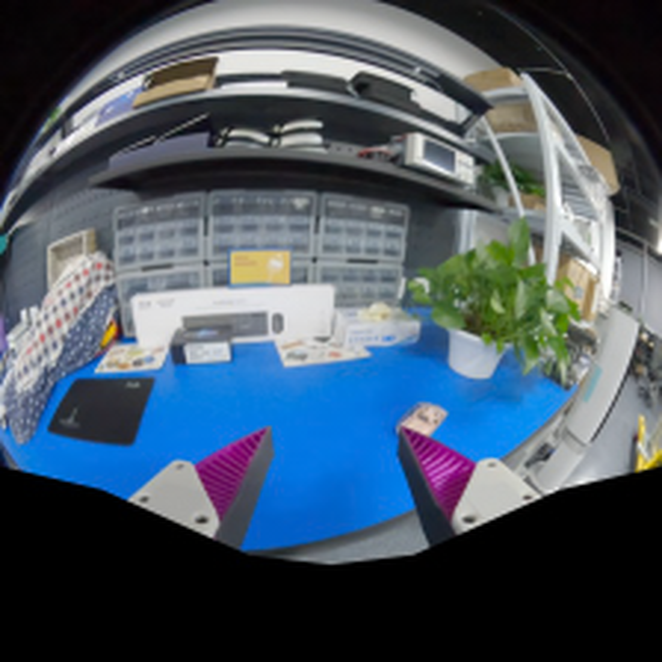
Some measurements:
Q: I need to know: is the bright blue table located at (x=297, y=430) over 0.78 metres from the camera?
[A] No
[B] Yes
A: A
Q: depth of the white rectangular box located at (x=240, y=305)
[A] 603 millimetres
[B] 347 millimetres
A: A
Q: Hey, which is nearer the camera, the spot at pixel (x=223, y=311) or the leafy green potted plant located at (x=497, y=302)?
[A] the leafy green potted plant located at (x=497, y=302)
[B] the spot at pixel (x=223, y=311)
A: A
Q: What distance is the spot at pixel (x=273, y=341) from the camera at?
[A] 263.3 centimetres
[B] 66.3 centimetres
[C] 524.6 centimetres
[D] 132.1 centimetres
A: B
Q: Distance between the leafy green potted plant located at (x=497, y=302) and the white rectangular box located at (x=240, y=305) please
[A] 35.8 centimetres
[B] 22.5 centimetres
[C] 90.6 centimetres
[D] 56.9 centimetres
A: D
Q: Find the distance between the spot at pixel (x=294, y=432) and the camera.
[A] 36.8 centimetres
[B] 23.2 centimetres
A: A
